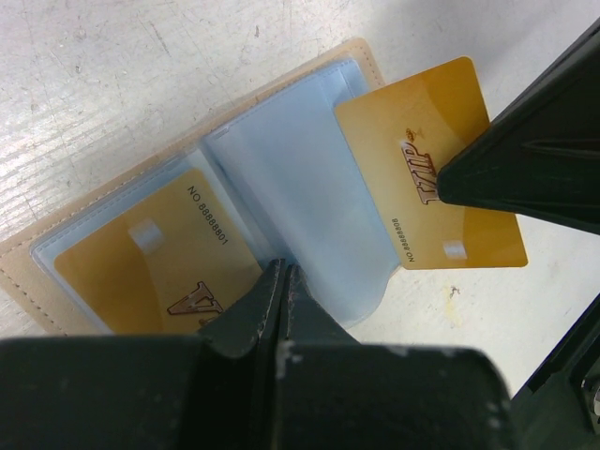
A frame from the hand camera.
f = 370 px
### Need depth of the surface at [186, 207] from the camera.
Approx. 5.0 inches.

### If I'm looking through this camera, how far away is the surface at [546, 54]?
Approx. 8.6 inches.

### Which of the surface at [94, 47] and the surface at [574, 278] is at the front, depth-wise?
The surface at [94, 47].

### Checking: how far is the surface at [545, 303] from my camera right now?
Approx. 9.9 inches.

### Out of the surface at [116, 158] and the surface at [315, 270], which one is the farther away?
The surface at [315, 270].

